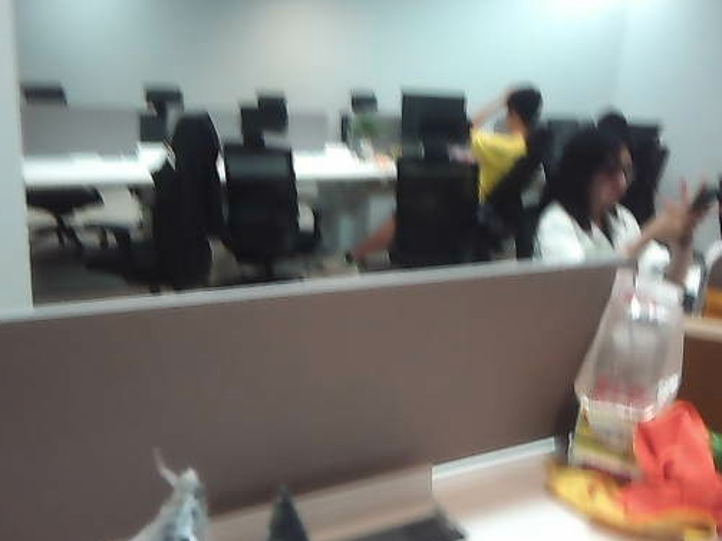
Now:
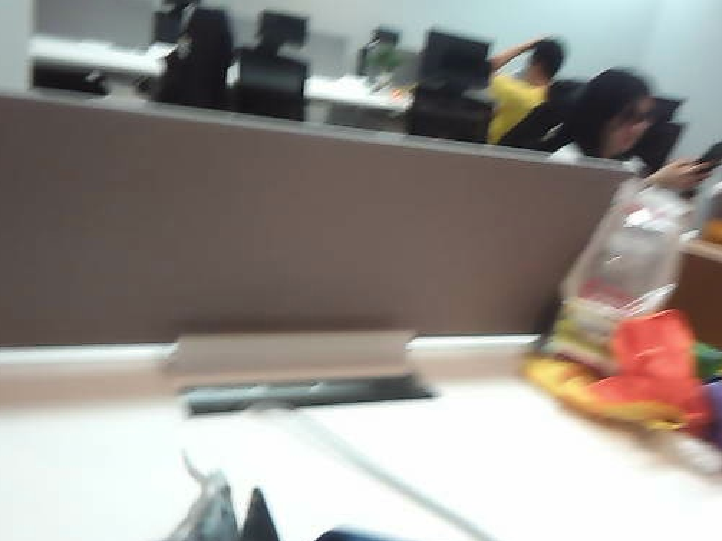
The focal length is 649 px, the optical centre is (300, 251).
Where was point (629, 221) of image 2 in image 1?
[630, 311]
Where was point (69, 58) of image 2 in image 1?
[61, 180]
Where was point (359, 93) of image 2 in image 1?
[346, 167]
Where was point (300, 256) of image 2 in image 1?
[305, 412]
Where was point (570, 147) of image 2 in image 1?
[557, 206]
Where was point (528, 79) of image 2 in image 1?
[507, 131]
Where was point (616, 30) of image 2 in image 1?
[586, 63]
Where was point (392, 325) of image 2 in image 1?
[410, 461]
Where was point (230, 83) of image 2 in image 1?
[218, 182]
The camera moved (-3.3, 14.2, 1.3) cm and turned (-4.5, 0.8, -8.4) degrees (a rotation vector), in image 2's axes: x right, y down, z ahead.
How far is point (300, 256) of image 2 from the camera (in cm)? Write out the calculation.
Same point in image 1: (305, 412)
Lens distortion: small
Without the rotation = (305, 412) rotated by (4.5, -0.8, 8.4) degrees = (276, 357)
Shift in y = 357 - 256 = 101 px
Pixels from centre = 357 - 251 = 106 px
Depth = (focal length * move down - pixels from centre * move ahead) / shift = (649 * 14.2 - 106 * 1.3) / 101 = (9215.8 - 137.8) / 101 = 9078 / 101 = 89.9 cm
